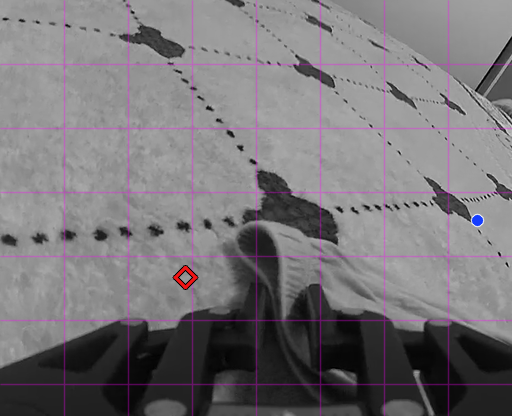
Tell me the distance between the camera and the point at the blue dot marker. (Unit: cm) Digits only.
36.3

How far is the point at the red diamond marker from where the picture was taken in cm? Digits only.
17.0

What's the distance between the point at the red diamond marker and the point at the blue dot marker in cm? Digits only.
31.7

